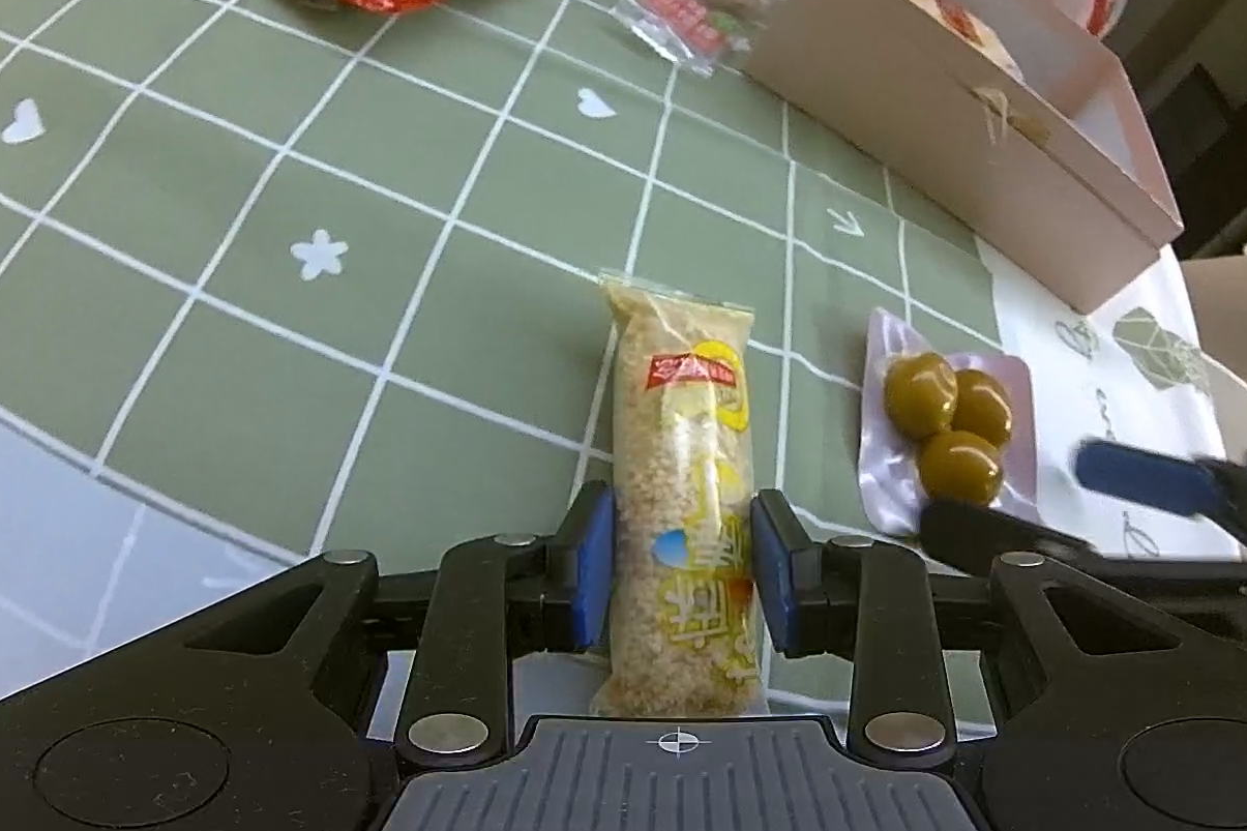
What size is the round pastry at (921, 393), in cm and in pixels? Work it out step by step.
Physical size ≈ 2.5 cm
Edges: (921, 354), (921, 440)
Apparent size = 440 − 354 = 86 px
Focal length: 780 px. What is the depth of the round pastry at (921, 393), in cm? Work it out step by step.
Distance from the camera = focal length × physical size / apparent size = 780 × 2.5 / 86 = 22.7 cm
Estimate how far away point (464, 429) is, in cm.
16.7
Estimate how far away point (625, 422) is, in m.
0.154
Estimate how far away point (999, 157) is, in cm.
29.9
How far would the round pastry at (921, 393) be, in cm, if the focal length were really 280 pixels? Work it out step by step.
Distance from the camera = focal length × physical size / apparent size = 280 × 2.5 / 86 = 8.1 cm
